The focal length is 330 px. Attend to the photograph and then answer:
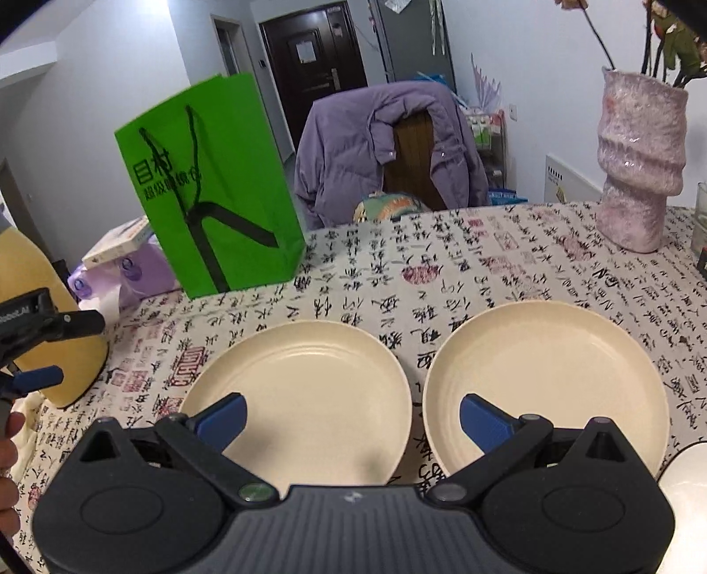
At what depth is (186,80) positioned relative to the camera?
175.2 centimetres

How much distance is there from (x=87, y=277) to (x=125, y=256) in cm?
10.6

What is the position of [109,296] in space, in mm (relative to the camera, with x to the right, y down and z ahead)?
(-410, -38, 439)

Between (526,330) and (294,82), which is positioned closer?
(526,330)

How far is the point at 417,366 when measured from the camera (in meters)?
0.278

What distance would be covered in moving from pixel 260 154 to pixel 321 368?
257 mm

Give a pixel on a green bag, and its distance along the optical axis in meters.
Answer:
(212, 190), 0.338 meters

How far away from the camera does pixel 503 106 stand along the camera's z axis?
1383 mm

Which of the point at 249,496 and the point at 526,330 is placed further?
the point at 526,330

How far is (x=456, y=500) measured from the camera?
0.052 meters

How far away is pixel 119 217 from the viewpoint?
2490 mm

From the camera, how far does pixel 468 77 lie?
5.781 ft

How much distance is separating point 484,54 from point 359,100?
129.5 cm

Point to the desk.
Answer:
[508, 265]

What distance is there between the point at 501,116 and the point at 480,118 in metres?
0.137

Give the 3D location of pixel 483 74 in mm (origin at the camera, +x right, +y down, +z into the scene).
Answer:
(796, -1515, 1498)

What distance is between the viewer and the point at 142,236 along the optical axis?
0.408 metres

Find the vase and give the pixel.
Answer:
[636,159]

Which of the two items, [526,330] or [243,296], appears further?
[243,296]

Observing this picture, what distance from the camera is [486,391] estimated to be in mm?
243
